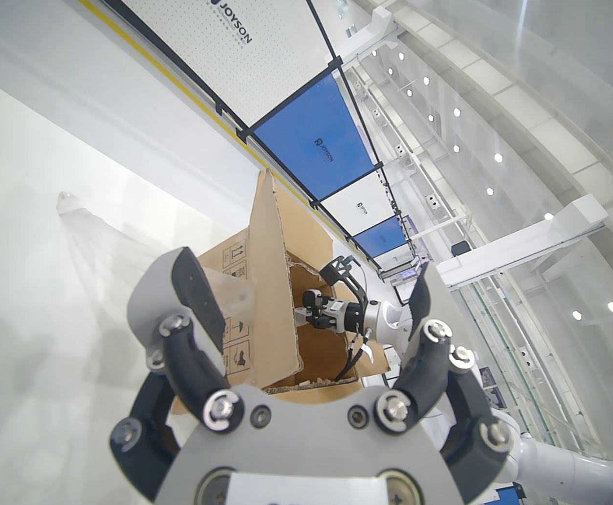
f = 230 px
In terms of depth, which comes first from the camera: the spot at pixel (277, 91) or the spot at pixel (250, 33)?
spot at pixel (250, 33)

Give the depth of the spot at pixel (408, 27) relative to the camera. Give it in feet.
18.4

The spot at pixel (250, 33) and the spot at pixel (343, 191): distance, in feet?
6.8

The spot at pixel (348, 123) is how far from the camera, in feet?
8.1

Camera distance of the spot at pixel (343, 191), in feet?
10.9

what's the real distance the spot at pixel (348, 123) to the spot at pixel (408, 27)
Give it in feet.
19.4

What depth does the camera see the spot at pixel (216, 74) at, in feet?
6.1

